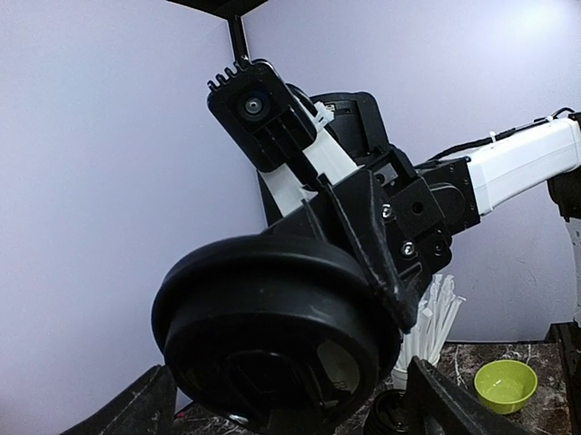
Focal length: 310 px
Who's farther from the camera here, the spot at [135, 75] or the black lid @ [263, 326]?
The spot at [135, 75] sits farther back.

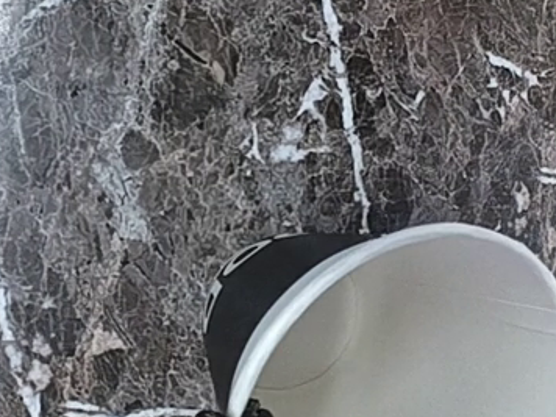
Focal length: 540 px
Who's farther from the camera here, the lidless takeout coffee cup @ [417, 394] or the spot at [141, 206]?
The spot at [141, 206] sits farther back.

